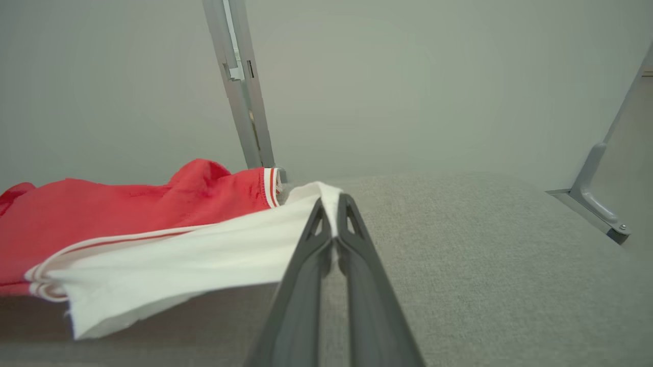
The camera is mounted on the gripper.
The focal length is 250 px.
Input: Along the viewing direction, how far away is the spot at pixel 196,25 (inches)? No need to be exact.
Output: 20 in.
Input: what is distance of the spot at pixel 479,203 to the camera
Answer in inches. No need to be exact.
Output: 12 in.
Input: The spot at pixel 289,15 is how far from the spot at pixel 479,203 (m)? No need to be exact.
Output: 0.49 m.
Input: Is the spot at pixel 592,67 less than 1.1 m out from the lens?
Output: Yep.
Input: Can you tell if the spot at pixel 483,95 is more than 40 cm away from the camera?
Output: Yep.
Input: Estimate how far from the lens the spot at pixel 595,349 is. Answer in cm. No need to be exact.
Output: 16 cm.
